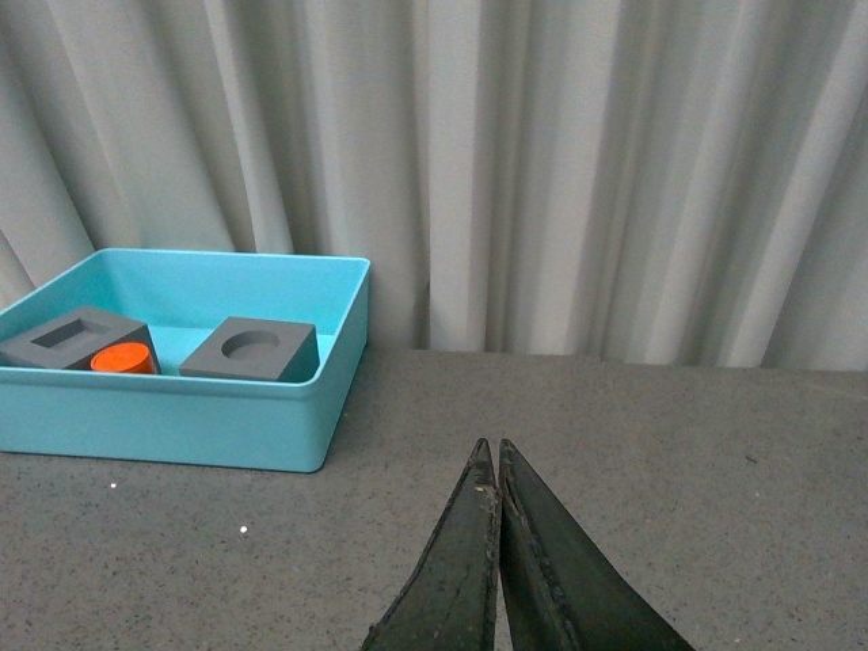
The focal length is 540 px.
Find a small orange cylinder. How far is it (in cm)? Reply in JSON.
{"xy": [122, 358], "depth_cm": 45.9}
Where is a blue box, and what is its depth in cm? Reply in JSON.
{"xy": [236, 423], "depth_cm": 42.9}
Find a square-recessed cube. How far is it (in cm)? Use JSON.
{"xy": [64, 342], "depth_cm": 50.9}
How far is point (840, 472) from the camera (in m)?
0.471
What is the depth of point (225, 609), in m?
0.355
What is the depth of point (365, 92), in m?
0.514
